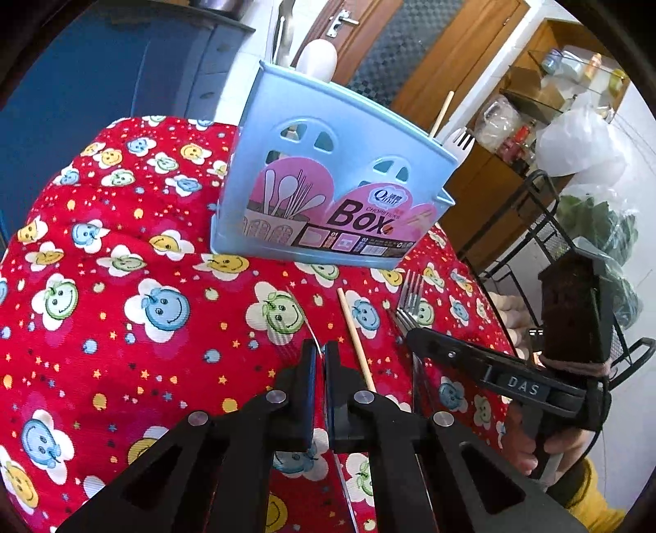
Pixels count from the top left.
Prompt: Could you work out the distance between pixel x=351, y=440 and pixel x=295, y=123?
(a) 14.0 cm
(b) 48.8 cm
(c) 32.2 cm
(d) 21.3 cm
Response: (a)

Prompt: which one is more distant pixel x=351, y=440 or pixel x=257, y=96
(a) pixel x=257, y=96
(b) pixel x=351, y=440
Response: (a)

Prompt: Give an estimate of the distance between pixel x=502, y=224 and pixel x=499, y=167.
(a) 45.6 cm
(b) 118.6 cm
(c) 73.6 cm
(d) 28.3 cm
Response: (d)

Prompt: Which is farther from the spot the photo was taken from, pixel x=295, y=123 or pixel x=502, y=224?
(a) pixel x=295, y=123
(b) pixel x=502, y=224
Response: (b)

